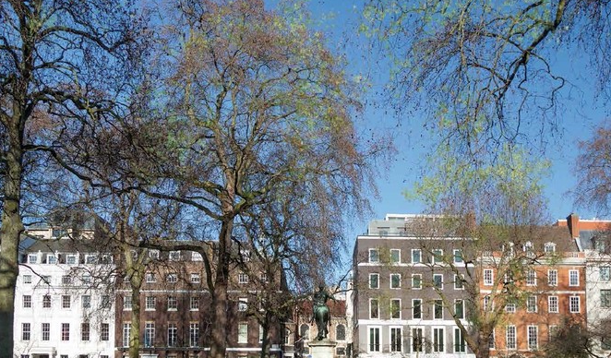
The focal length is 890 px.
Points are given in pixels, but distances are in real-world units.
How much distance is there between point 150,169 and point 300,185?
14.2 metres

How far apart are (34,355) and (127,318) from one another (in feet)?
27.8

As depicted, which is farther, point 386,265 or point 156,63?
point 386,265

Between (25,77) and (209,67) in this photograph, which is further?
(209,67)

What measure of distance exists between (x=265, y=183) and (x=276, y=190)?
49.5 inches

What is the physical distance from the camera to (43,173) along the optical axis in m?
28.8

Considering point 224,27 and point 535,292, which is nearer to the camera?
point 224,27

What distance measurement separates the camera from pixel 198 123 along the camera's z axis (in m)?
30.8

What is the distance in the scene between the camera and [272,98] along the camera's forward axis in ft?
105

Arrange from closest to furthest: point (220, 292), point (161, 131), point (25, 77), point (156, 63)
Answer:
point (25, 77)
point (161, 131)
point (156, 63)
point (220, 292)

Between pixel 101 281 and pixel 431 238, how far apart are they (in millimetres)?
18532

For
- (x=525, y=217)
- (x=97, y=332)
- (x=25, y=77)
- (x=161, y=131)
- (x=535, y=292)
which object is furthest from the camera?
(x=97, y=332)

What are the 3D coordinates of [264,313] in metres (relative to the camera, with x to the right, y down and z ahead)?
(-2.04, 6.72, 44.67)

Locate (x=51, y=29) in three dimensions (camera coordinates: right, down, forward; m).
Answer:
(-3.95, -2.33, 14.00)

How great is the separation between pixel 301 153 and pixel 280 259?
620 centimetres

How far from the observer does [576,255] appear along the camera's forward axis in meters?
72.7

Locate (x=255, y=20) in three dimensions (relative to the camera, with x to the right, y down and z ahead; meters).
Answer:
(-1.78, -5.63, 31.58)

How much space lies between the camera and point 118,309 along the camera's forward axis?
7290 cm

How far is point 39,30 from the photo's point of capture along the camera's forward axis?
13.9 meters

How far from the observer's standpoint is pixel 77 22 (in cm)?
1177

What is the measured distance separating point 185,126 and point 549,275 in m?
48.2

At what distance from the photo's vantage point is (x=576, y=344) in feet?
158

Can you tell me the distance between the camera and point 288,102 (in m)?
32.0
